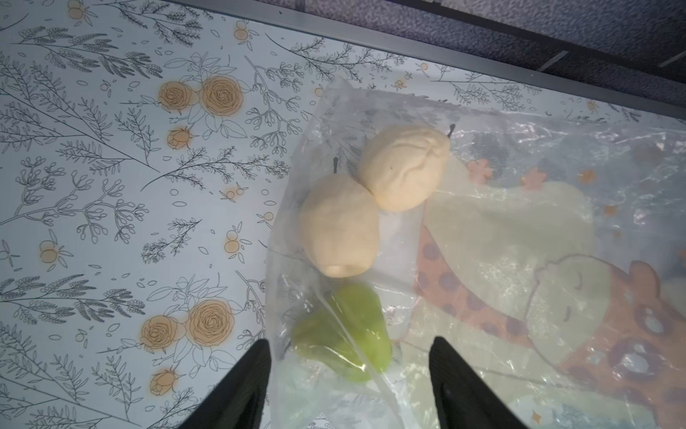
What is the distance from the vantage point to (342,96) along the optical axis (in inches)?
10.57

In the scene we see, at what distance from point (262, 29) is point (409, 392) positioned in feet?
1.25

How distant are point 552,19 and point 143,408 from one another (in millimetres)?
565

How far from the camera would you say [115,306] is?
206 millimetres

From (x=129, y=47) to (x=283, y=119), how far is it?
150 mm

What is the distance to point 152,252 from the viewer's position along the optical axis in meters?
0.21

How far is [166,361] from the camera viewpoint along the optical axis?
0.689 ft

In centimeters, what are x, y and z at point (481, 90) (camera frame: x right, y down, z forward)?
(17.3, -14.7, 31.1)

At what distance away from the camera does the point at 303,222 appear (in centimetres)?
19.0

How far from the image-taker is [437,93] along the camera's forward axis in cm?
29.6

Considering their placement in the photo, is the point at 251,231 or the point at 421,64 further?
the point at 421,64

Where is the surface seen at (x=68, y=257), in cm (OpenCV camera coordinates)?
(-23.3, 3.5, 20.1)

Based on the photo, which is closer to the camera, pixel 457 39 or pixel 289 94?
pixel 289 94

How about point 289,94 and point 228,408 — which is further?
point 289,94

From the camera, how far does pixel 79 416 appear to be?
0.637 ft

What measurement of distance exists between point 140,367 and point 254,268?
118 mm

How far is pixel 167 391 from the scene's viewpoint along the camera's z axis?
20.8 cm
